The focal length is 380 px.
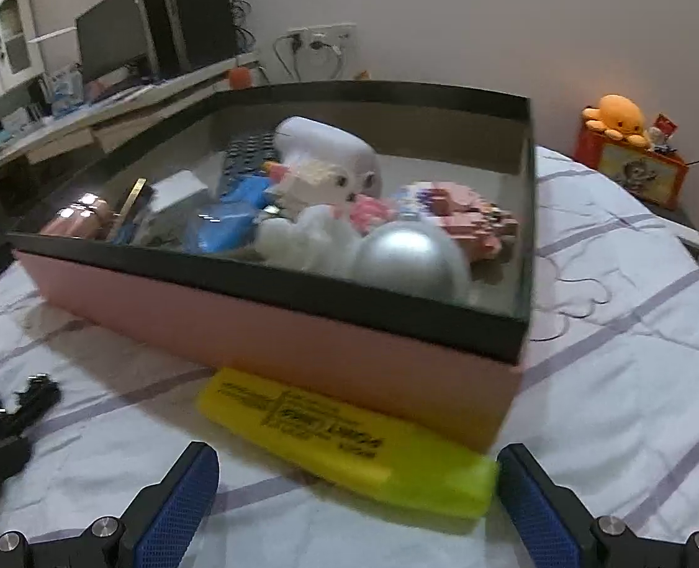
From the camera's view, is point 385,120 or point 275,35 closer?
point 385,120

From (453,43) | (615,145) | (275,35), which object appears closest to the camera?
(615,145)

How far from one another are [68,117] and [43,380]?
5.635 ft

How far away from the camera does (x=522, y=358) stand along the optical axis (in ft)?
0.26

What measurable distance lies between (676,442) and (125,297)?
0.721ft

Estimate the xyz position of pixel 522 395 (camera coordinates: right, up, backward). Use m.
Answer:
(0.061, -0.037, -0.120)

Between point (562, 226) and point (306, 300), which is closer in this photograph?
point (306, 300)

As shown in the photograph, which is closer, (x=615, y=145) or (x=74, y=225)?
(x=74, y=225)

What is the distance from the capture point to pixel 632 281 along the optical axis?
0.16 metres

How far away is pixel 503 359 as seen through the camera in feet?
0.26

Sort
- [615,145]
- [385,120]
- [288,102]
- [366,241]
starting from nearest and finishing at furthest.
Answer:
[366,241], [385,120], [288,102], [615,145]

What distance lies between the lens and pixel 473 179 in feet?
0.79

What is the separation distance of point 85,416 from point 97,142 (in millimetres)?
1174

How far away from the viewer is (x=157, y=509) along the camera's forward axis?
0.228 ft

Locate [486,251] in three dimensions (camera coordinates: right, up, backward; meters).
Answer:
(0.060, 0.016, -0.163)

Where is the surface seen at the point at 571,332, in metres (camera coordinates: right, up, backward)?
(0.092, -0.017, -0.140)

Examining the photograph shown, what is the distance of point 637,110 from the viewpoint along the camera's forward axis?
733 mm

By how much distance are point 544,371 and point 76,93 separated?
221.3cm

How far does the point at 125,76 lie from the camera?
1265 mm

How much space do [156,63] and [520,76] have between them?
1.10m

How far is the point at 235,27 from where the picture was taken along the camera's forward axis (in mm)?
1065

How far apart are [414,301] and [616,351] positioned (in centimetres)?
10.9

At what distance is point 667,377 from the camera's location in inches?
4.52
